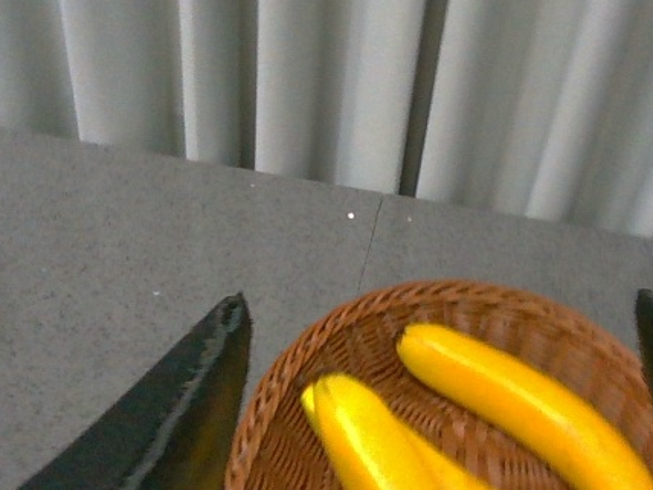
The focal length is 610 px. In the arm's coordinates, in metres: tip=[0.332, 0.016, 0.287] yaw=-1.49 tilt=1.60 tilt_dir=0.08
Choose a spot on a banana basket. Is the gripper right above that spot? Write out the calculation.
Banana basket: at (342, 411)
Going straight down, the gripper lands: below the image
Gap right in the image ≈ -0.009 m
Gap up in the image ≈ 0.132 m
Image right, in the arm's axes = (cos(yaw), sin(yaw)) = (cos(-1.49), sin(-1.49)) = (0.081, -0.997)
Image up, in the arm's axes = (-sin(yaw), cos(yaw)) = (0.997, 0.081)
Move = gap right × image right + gap up × image up = -0.009 × (0.081, -0.997) + 0.132 × (0.997, 0.081) = (0.131, 0.020) m
Target = tip + move = (0.332, 0.016) + (0.131, 0.020) = (0.463, 0.036) m
Distance to move = √(0.131² + 0.020²) = 0.133 m
Lined up (within 0.02 m)? 0.133 ≥ 0.02, so no
